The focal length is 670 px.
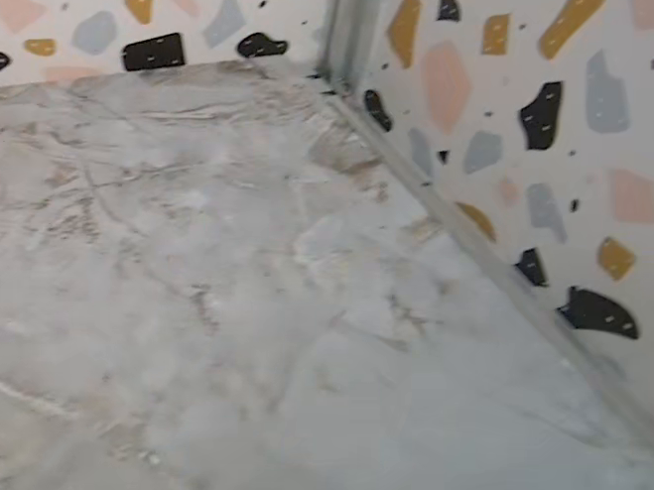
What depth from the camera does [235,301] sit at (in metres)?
0.368

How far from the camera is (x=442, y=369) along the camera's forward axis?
0.363 m

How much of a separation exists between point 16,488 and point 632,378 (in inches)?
13.82

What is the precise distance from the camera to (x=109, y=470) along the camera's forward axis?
275 mm

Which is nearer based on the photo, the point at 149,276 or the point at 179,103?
the point at 149,276

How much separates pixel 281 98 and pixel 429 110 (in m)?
0.117

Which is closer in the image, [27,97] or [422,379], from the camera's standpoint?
[422,379]

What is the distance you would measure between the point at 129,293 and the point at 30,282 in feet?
0.185

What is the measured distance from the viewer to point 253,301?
371 millimetres

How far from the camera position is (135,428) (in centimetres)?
29.2

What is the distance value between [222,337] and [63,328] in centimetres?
8.3

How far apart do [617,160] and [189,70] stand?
304 millimetres

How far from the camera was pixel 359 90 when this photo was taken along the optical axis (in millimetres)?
644

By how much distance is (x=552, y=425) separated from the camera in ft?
1.159

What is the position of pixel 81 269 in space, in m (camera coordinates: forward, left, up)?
(0.359, 0.137, -0.013)

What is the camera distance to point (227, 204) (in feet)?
1.406

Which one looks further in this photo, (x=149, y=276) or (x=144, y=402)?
(x=149, y=276)

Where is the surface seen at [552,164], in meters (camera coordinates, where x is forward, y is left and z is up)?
(0.485, -0.131, 0.048)

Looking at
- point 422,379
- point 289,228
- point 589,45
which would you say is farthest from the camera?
point 589,45

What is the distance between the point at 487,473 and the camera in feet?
1.063

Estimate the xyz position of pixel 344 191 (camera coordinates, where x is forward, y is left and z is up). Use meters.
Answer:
(0.464, -0.007, 0.033)

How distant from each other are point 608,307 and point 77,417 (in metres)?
0.320

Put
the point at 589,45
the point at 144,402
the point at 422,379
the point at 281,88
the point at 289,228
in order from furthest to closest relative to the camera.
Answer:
the point at 281,88 > the point at 589,45 > the point at 289,228 > the point at 422,379 > the point at 144,402
